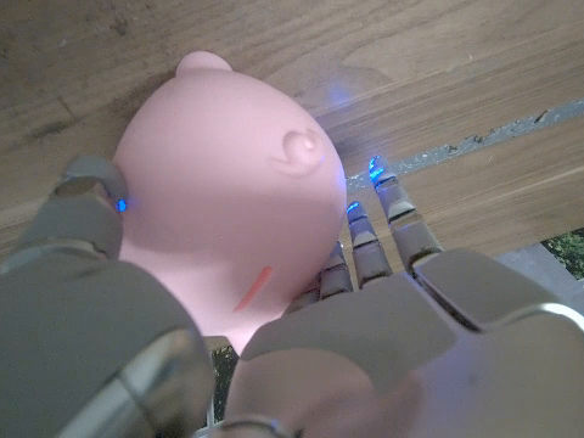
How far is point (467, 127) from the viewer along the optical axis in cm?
20.8

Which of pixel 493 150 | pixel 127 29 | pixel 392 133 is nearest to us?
pixel 127 29

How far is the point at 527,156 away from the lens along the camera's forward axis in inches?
9.75

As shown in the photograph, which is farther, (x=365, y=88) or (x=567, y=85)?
(x=567, y=85)

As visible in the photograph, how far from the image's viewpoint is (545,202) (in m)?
0.32

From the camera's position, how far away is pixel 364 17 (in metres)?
0.14

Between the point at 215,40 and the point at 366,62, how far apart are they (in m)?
0.08

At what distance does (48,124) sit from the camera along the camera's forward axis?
154 mm

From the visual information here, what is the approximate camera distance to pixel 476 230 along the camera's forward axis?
32.3 cm

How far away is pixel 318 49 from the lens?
15.1 cm

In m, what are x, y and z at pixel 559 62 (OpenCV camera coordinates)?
(0.201, -0.108, 0.184)

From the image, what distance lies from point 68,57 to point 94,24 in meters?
0.02

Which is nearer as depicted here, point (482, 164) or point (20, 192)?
point (20, 192)

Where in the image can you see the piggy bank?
(226, 194)

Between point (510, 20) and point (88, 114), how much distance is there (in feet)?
0.81

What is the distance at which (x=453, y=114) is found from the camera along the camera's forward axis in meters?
0.20

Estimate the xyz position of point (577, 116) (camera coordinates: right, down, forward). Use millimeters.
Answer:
(265, -88, 225)

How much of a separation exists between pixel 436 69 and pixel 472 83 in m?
0.04
